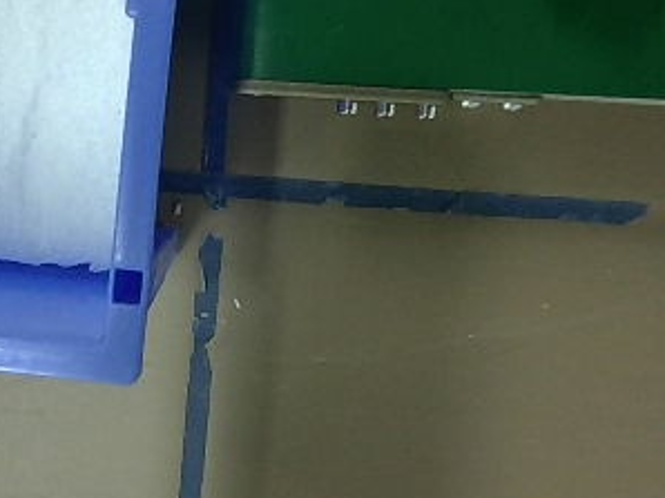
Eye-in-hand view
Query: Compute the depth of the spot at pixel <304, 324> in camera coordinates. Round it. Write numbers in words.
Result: forty-five centimetres
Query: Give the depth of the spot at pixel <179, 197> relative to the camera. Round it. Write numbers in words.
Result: forty-four centimetres
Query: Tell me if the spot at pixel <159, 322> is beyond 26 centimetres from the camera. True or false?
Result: true
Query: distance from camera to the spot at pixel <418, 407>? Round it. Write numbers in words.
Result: forty-six centimetres
